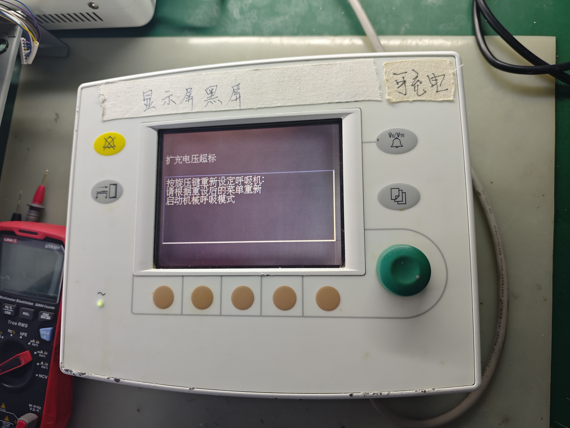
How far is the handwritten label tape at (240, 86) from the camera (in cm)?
26.1
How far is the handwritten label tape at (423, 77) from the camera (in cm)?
24.3
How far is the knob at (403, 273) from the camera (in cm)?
22.4
